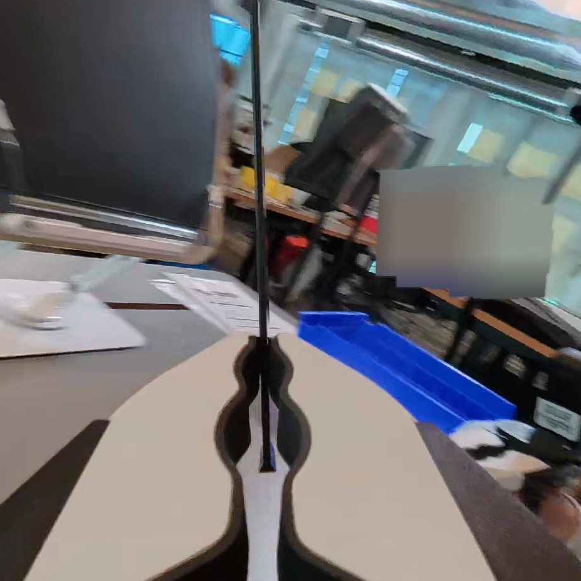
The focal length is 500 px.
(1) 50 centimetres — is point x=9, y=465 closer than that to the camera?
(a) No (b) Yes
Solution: (b)
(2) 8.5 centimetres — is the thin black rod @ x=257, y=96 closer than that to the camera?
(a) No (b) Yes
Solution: (a)
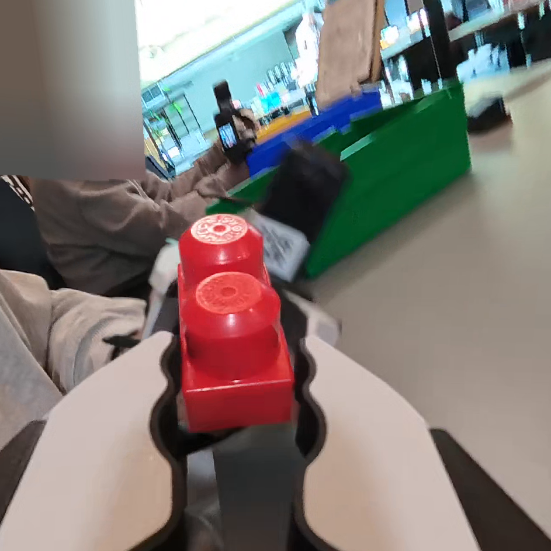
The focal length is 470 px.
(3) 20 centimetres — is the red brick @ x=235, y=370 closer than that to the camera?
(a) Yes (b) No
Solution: (a)
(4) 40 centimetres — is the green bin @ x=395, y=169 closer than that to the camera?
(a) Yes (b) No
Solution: (b)
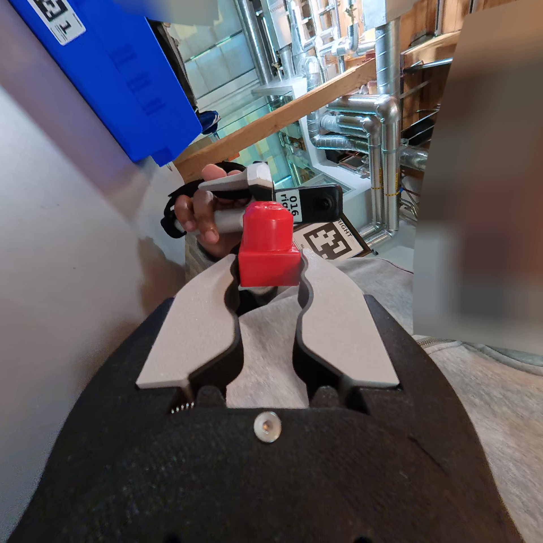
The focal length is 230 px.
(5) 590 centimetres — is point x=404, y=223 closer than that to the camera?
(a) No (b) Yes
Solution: (b)
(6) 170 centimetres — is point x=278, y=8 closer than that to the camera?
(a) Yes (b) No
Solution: (b)
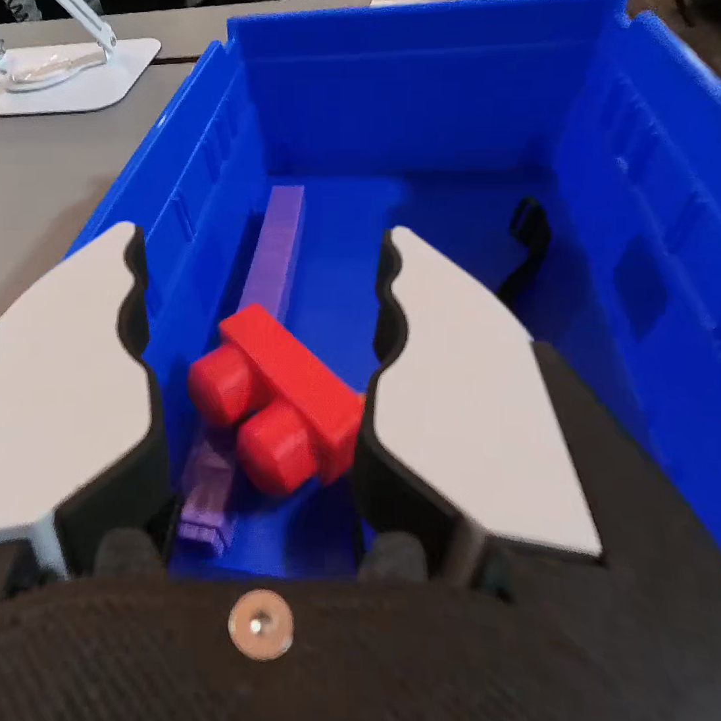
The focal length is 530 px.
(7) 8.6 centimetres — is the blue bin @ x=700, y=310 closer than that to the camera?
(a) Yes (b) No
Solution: (b)
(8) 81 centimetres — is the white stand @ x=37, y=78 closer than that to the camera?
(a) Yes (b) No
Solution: (a)
